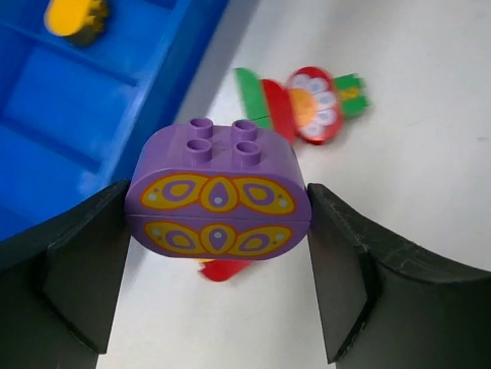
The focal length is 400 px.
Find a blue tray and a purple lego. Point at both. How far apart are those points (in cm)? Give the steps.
Blue tray: pixel (32, 120), depth ≈ 39.5 cm
Purple lego: pixel (217, 191), depth ≈ 12.7 cm
Difference in the image plane ≈ 19.9 cm
Depth difference = 39.5 − 12.7 = 26.8 cm
Total distance = √(difference in the image plane² + depth difference²) = √(19.9² + 26.8²) = 33.4 cm
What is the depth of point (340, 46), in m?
0.361
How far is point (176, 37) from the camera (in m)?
0.298
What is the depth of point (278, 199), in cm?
13.0
